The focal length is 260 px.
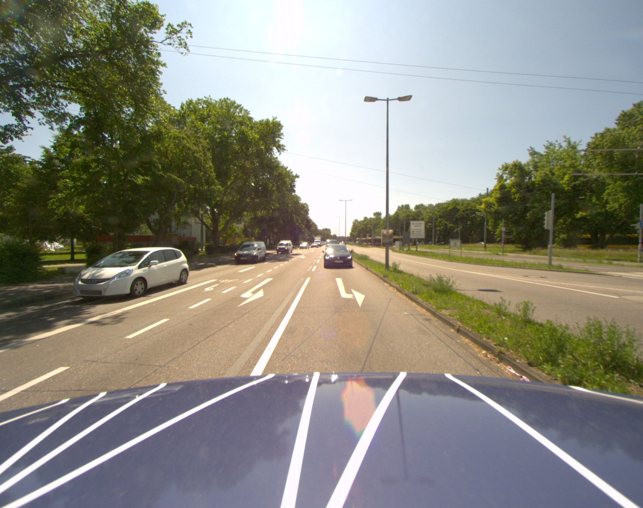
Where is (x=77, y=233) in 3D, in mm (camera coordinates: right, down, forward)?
(-21461, -1838, 21977)

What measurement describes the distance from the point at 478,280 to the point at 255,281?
990cm

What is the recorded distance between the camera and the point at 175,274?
9575 millimetres

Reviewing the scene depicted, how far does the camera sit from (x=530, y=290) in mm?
9199

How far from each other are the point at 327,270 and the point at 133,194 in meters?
13.0

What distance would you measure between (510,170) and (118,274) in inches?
1715

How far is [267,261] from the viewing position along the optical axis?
2299 cm

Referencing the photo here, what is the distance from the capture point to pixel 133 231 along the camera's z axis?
15.8 metres

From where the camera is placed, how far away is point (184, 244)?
79.6 feet

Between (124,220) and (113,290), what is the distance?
10.2 meters

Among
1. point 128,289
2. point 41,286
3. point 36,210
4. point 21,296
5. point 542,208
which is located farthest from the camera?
point 542,208

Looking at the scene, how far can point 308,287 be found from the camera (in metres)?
9.81

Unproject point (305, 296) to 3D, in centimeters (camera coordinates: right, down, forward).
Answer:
(-53, 132, 811)

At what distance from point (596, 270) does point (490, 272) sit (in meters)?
7.56

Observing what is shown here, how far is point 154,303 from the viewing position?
7593mm

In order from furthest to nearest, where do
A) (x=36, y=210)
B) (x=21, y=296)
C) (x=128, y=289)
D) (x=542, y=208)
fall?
(x=542, y=208) > (x=36, y=210) > (x=21, y=296) > (x=128, y=289)

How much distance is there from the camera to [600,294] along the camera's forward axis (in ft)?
28.2

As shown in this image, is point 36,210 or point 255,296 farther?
point 36,210

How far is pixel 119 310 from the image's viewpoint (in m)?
6.84

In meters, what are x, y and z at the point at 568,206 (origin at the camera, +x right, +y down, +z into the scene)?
(32.13, -6.17, 33.77)

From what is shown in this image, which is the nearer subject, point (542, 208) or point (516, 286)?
point (516, 286)

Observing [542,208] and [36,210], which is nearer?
[36,210]

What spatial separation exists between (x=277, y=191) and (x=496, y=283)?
35137 millimetres
